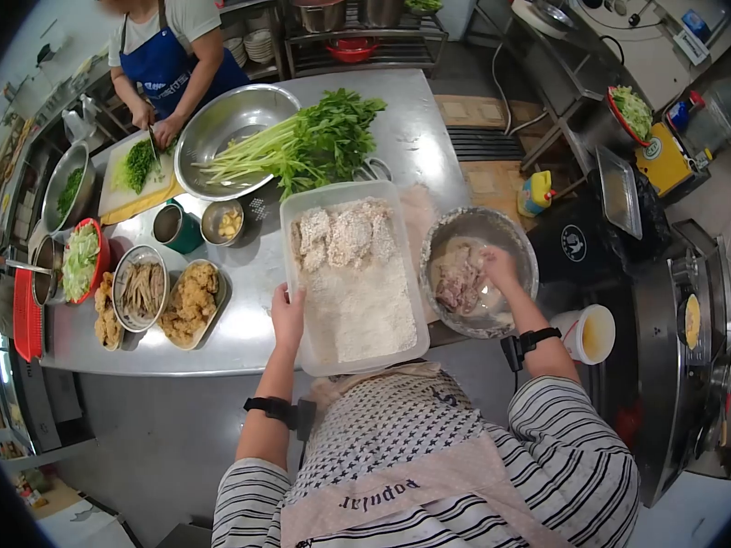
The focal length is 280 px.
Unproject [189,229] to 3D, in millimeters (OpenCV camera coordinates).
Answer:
(-439, -105, 594)

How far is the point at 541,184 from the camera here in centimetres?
125.5

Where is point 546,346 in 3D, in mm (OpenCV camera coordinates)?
(303, 126, 392)

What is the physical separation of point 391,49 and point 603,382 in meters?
2.680

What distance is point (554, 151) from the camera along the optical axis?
1.471 m

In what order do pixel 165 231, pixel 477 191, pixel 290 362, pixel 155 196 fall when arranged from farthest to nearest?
pixel 477 191
pixel 155 196
pixel 165 231
pixel 290 362

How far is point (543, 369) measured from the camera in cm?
37.4

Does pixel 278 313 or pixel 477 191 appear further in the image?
pixel 477 191

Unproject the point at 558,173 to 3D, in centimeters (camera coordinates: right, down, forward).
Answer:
(135.4, -70.4, 155.4)

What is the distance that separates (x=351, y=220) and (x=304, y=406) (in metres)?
0.350

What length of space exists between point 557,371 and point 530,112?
2.255m

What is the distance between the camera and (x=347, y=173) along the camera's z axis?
0.646 m

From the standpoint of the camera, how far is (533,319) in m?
0.430

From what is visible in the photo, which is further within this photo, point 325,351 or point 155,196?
point 155,196

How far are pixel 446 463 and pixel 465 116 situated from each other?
1.989 meters

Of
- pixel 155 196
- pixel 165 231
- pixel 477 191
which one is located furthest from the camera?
pixel 477 191

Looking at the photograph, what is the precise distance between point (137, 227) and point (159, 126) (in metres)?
0.315

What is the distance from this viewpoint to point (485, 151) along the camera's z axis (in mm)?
1563

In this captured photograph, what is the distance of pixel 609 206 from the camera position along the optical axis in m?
0.848

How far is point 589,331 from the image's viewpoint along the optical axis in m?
1.068

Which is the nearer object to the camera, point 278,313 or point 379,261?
point 278,313

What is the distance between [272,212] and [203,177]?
0.770ft

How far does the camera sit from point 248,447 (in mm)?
323
